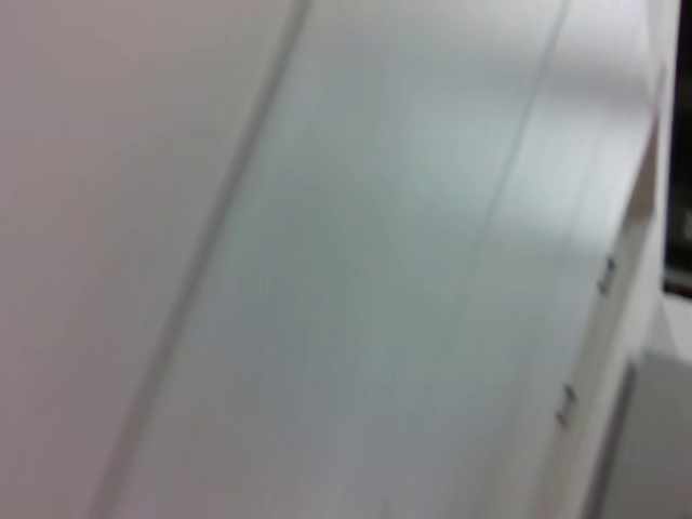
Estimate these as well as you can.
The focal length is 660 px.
The point at (622, 475) is at a depth of 168 cm.
Measured point to point, the point at (622, 475) and the point at (688, 258) are 162 cm apart.
Of the point at (688, 258) and the point at (683, 448), the more remote from the camera is the point at (688, 258).
The distance of the point at (628, 428) from the point at (654, 436) is about 6 cm.
The camera sees the point at (628, 428) at a depth of 171 cm.
From the viewpoint of this photo, the point at (654, 436) is 169 cm away.
